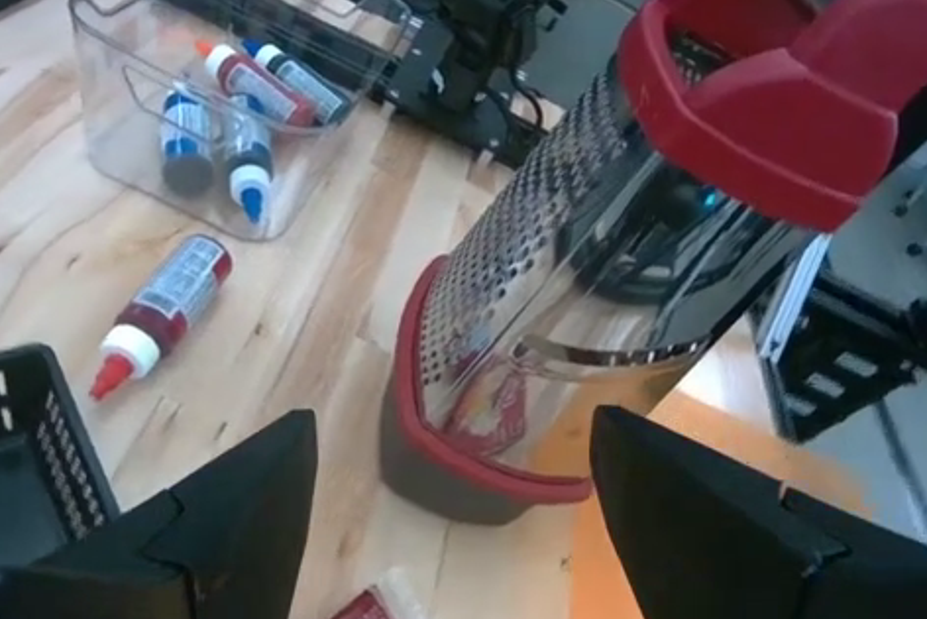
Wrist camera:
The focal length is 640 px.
Should the end effector go left or right so it's aligned with the small bottles at [167, 301]?
=> Left.
Depth of the small bottles at [167, 301] from the viewer?
=> 350 mm.
